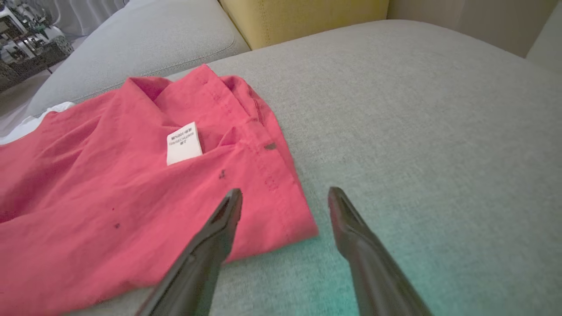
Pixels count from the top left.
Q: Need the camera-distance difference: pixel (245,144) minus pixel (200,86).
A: -0.071 m
